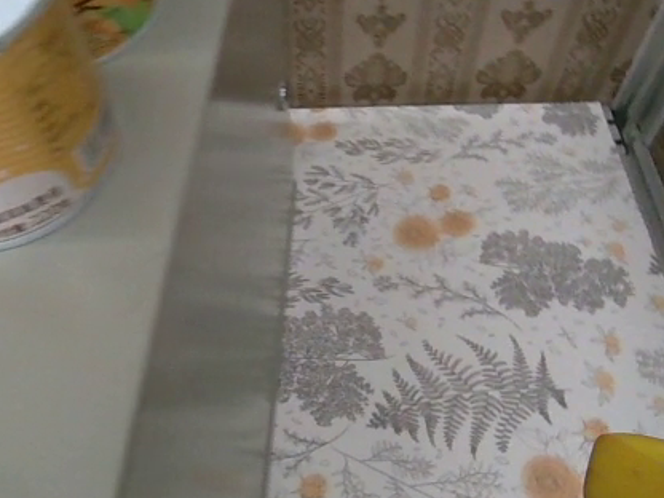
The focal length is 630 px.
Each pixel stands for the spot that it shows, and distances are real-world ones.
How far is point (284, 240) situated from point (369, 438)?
0.177 metres

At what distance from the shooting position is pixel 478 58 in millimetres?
666

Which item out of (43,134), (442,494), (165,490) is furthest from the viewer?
(442,494)

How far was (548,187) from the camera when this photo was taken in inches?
24.98

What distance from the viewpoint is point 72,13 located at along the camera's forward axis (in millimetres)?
158

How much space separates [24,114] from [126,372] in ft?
0.225

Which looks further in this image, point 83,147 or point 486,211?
point 486,211

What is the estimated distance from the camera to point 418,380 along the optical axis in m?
0.521

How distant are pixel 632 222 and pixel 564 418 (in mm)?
215

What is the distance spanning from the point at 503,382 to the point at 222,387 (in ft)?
1.053

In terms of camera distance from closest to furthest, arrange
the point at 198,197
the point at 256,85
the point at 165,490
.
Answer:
the point at 165,490 → the point at 198,197 → the point at 256,85

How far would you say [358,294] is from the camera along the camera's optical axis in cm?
56.3

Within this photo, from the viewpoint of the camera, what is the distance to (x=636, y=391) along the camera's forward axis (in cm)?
52.1

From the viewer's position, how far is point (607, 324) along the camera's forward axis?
1.817 ft

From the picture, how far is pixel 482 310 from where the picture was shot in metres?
0.558

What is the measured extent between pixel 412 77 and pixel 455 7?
0.092 m

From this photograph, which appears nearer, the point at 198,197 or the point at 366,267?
the point at 198,197

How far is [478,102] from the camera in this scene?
0.715 m

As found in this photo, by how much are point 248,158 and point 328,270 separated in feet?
0.926

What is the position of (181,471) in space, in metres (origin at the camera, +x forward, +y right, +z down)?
(0.197, -0.048, 0.071)

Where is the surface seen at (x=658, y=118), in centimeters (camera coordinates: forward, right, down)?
(68.6, 34.3, -13.8)

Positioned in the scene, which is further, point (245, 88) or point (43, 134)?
point (245, 88)

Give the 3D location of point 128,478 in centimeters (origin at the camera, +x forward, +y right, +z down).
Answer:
(14.2, -4.7, 5.3)
